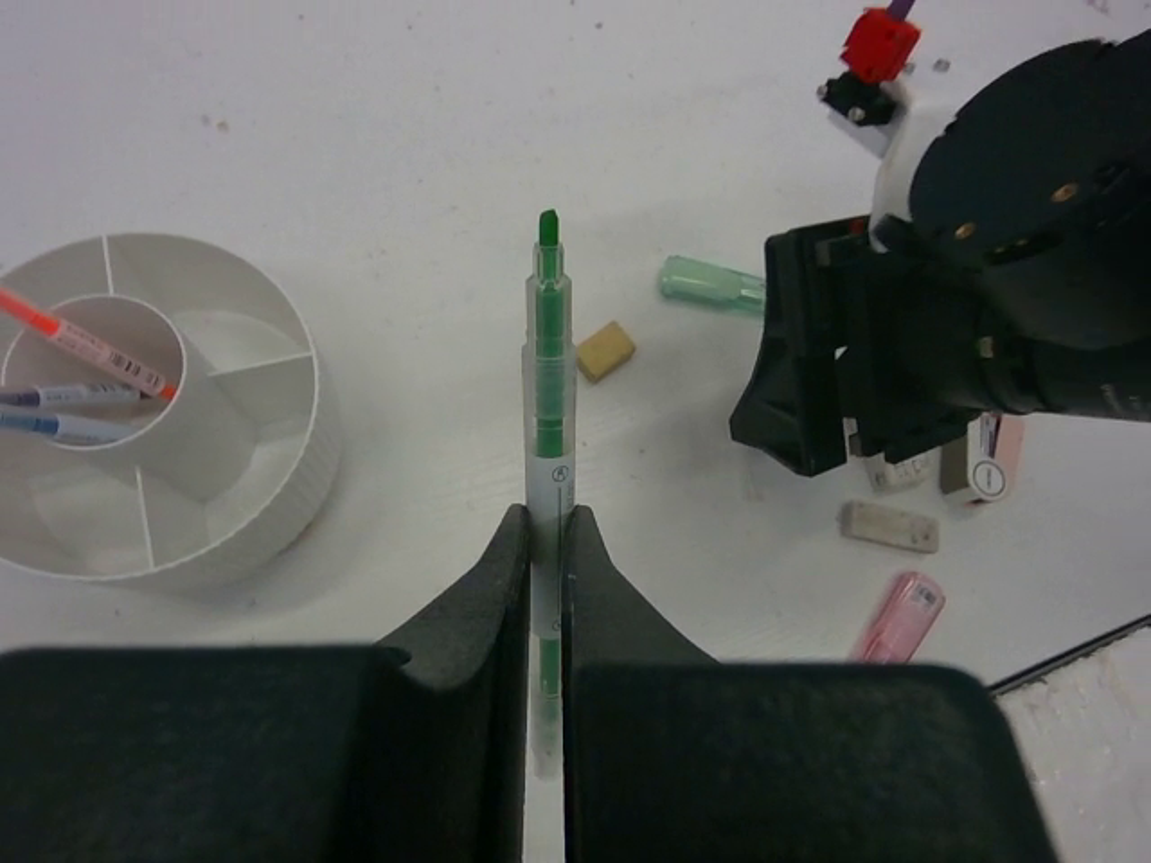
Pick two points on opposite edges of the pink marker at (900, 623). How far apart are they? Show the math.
Actual span ≈ 2.8 cm
Edges: (878, 612), (924, 637)
Span in the image = √((924 − 878)² + (637 − 612)²) = 52 px
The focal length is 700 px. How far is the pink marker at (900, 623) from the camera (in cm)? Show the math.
Distance from the camera = focal length × actual span / span in the image = 700 × 2.8 / 52 = 37.7 cm
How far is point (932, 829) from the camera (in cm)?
3.0
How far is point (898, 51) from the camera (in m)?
0.249
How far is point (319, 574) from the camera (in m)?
0.358
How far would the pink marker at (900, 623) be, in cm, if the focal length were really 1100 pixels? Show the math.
Distance from the camera = focal length × actual span / span in the image = 1100 × 2.8 / 52 = 59.2 cm
